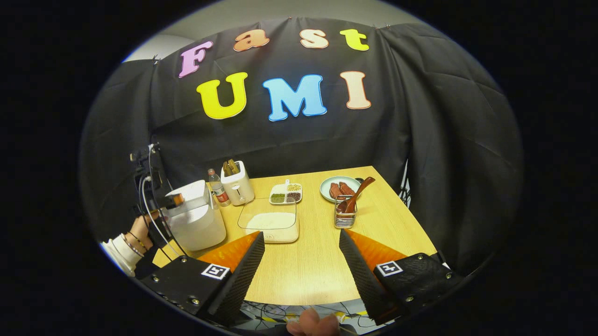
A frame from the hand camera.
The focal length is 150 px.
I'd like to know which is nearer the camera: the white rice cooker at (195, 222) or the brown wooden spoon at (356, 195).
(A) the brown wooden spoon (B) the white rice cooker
(B)
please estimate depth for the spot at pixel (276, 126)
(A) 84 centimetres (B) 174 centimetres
(A)
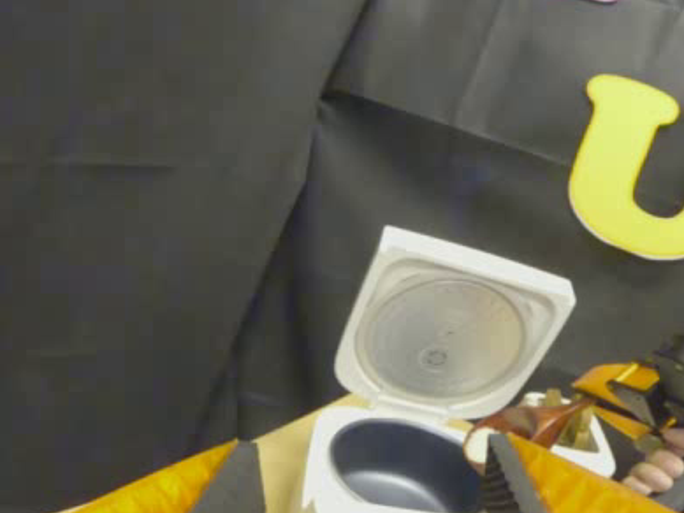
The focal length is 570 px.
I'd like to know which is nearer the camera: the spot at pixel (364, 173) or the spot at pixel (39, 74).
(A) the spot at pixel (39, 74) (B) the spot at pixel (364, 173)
(A)
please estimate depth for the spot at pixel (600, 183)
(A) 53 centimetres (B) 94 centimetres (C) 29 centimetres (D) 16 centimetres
(B)
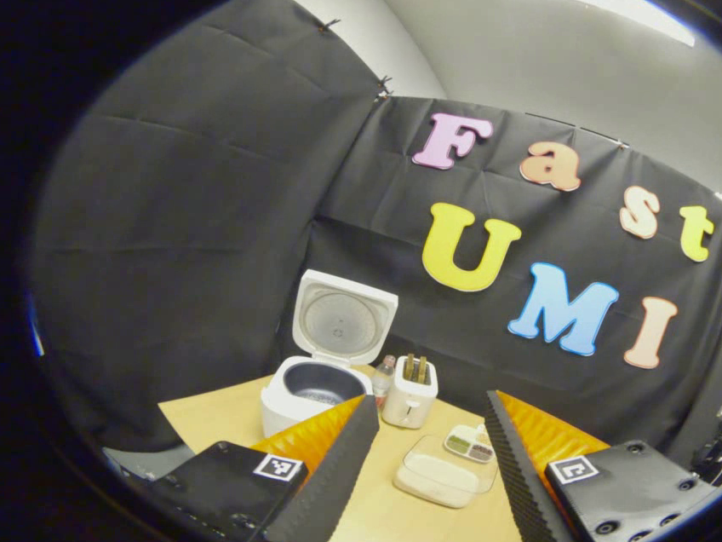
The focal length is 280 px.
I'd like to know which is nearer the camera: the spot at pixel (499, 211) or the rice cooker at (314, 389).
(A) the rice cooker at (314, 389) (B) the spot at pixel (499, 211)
(A)
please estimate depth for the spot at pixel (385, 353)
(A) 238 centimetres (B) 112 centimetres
(B)
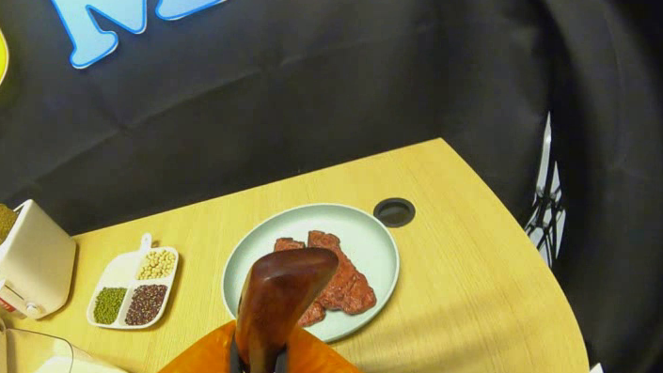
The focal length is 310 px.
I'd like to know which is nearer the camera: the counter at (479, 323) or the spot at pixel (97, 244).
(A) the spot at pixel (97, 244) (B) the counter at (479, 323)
(B)
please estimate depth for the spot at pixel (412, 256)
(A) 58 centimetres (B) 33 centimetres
(B)
